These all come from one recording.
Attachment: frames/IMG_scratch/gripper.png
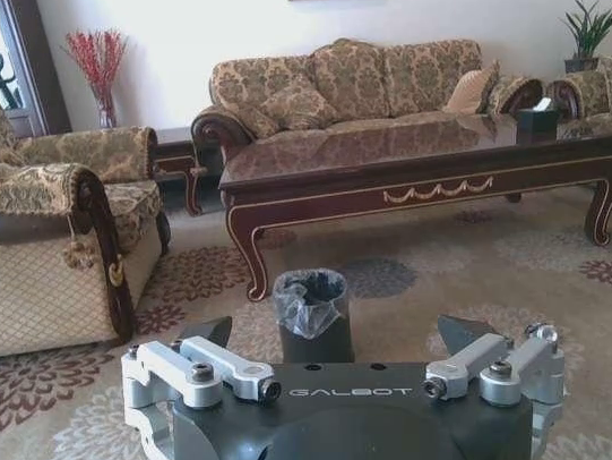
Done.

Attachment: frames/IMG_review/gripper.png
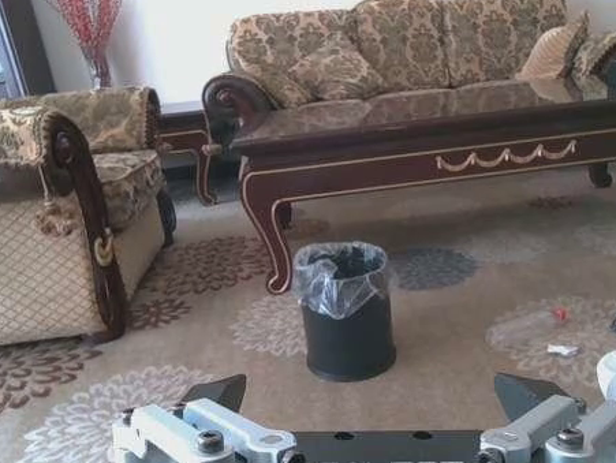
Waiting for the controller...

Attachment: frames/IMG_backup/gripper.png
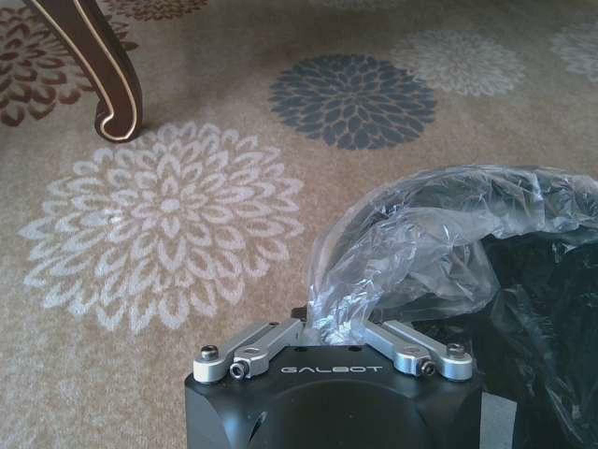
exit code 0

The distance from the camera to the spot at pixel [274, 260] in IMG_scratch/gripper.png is 2.21 metres.
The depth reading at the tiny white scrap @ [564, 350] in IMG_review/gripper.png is 1.23 metres.
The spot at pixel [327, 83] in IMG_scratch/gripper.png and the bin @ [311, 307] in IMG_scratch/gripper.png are 2.44 metres apart.
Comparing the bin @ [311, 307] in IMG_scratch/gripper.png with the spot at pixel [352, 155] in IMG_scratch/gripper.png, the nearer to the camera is the bin @ [311, 307] in IMG_scratch/gripper.png.
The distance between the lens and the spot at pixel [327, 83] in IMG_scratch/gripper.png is 3.29 metres.
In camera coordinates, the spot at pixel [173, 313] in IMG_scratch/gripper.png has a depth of 1.81 metres.
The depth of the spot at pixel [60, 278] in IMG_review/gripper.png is 1.51 metres.
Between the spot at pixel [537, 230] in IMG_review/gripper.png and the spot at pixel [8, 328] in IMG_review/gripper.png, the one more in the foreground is the spot at pixel [8, 328] in IMG_review/gripper.png.
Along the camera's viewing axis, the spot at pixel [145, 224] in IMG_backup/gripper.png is 0.60 metres out.
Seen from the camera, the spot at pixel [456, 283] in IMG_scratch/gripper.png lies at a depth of 1.78 metres.
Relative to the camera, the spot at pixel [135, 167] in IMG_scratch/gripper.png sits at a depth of 2.13 metres.
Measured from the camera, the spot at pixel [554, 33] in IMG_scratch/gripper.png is 3.66 metres away.
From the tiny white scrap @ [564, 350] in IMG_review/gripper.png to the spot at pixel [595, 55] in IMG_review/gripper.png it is 2.11 metres.
